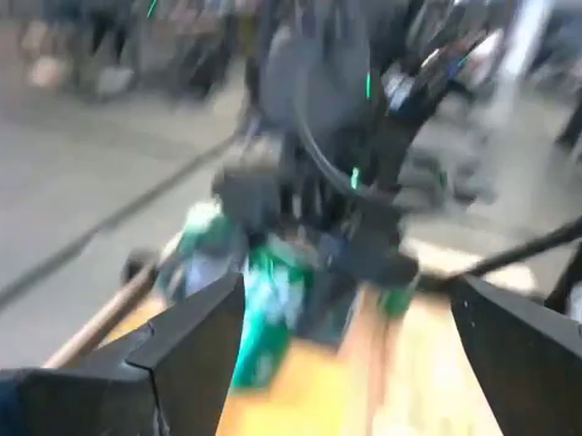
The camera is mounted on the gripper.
the spot at pixel (216, 39) ↔ the spot at pixel (559, 131) distance (m) = 4.44
the spot at pixel (186, 49) to the spot at pixel (46, 181) straight line (m) = 2.67
direct distance the spot at pixel (450, 372)–the spot at pixel (514, 356) (m) = 0.61
distance from camera to the spot at pixel (186, 49) (m) = 4.67
the spot at pixel (216, 39) depth (m) = 4.70
farther object (the spot at pixel (514, 356) | the spot at pixel (46, 181)) = spot at pixel (46, 181)
measured depth of the spot at pixel (559, 131) (m) = 4.82
